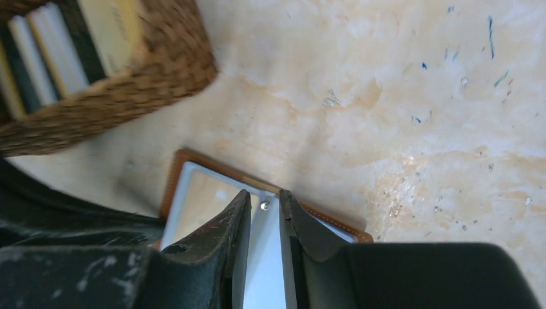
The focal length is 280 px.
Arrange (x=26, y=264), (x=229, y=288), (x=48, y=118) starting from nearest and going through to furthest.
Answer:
1. (x=26, y=264)
2. (x=229, y=288)
3. (x=48, y=118)

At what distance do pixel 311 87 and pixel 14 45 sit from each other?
0.239 meters

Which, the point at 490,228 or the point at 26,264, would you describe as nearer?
the point at 26,264

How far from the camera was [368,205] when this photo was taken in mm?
194

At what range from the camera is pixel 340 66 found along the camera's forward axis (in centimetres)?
18.7

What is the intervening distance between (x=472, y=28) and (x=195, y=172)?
0.211 meters

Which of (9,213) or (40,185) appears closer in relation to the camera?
(9,213)

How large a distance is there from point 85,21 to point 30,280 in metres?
0.241

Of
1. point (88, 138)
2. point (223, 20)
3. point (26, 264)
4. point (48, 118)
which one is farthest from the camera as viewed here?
point (88, 138)

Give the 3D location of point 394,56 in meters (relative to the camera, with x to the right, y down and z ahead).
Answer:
(0.078, -0.064, 0.179)

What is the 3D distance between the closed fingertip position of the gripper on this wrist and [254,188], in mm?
61

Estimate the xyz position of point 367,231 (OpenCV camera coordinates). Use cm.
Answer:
(6.7, 5.3, 19.7)

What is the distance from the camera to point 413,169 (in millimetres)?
185

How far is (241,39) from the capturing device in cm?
19.9

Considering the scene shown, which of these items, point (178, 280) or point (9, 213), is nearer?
point (178, 280)

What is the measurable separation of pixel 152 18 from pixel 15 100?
0.586 feet

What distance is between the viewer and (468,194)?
0.589 ft

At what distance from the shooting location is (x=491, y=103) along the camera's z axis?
6.70 inches

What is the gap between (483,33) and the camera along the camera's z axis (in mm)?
167

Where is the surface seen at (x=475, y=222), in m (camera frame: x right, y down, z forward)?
(0.133, 0.043, 0.180)

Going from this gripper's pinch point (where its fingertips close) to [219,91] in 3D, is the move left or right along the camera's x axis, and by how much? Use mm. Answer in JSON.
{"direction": "left", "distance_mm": 36}

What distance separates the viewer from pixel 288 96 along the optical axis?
197mm

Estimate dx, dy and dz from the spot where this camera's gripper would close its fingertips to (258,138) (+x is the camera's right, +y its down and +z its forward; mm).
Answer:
(-7, -33, 57)

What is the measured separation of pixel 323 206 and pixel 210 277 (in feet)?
0.490

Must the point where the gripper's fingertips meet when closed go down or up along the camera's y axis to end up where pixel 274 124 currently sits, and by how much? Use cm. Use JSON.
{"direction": "up", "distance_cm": 4.3}

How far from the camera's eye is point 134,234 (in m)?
0.203

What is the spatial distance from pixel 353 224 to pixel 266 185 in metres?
0.068
